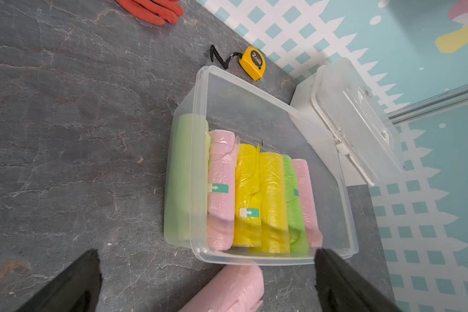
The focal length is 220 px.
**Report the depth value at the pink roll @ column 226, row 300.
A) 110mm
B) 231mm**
B) 231mm

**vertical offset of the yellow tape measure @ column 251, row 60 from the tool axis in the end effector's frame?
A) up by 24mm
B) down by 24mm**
A) up by 24mm

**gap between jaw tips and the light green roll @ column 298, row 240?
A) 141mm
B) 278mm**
B) 278mm

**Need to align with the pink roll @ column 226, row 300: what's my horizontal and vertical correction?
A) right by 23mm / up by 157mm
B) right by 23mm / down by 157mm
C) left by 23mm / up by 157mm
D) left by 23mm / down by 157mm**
B) right by 23mm / down by 157mm

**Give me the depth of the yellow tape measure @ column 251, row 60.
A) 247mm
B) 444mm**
B) 444mm

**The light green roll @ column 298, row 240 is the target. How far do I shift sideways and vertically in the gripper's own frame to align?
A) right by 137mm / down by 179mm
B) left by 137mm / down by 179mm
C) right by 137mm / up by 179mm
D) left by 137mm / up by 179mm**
A) right by 137mm / down by 179mm

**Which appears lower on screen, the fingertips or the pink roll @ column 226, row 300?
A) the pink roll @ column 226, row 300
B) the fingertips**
A) the pink roll @ column 226, row 300

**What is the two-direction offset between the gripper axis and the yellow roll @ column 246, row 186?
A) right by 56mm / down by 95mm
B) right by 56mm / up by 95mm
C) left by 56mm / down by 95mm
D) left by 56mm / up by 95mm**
A) right by 56mm / down by 95mm

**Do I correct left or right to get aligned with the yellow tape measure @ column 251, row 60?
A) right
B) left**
A) right

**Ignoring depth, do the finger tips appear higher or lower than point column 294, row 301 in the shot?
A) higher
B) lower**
A) higher

